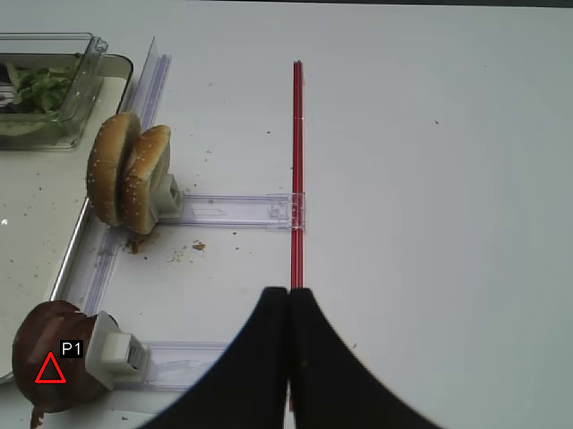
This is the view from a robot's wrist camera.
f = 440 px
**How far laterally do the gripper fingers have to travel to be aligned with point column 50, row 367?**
left: 13.4 cm

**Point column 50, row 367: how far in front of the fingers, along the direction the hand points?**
10.0 cm

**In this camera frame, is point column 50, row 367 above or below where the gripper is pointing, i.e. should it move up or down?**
down

